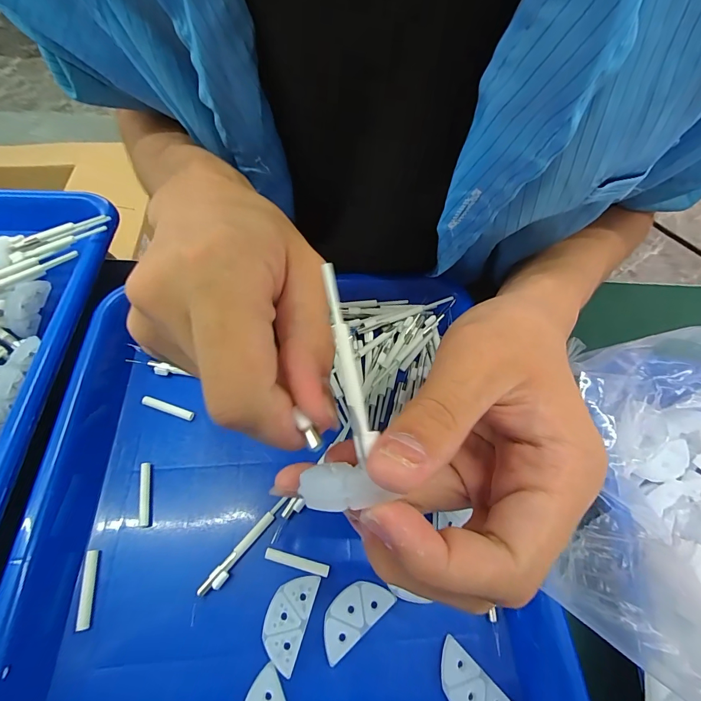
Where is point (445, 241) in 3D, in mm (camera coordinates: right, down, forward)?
(50, -57, 196)

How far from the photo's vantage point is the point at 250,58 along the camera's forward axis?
16.9 centimetres

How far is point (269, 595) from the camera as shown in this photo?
184 millimetres

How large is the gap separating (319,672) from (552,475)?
0.476 feet

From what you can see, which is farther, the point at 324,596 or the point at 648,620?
the point at 324,596

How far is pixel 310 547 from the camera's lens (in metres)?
0.197

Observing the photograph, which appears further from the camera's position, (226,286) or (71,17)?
(71,17)

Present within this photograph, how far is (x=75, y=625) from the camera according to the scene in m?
0.175

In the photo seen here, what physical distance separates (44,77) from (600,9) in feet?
7.655

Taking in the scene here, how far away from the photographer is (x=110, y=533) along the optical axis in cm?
19.8

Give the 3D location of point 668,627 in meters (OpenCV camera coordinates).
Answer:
(0.115, 0.100, 0.135)

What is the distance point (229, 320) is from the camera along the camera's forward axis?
11.1 centimetres

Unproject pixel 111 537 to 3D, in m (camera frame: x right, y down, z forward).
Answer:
(-0.126, 0.099, 0.197)

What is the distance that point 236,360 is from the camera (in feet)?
0.358

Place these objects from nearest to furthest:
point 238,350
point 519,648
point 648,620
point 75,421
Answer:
point 238,350 → point 648,620 → point 519,648 → point 75,421

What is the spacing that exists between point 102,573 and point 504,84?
277 millimetres

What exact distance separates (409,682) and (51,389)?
239mm

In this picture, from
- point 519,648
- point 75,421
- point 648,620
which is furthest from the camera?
point 75,421

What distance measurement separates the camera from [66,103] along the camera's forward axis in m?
1.529

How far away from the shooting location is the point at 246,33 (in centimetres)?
16.2

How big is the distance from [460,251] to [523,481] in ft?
0.404

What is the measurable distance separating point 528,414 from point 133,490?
211 millimetres

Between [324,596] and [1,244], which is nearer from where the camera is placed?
[324,596]
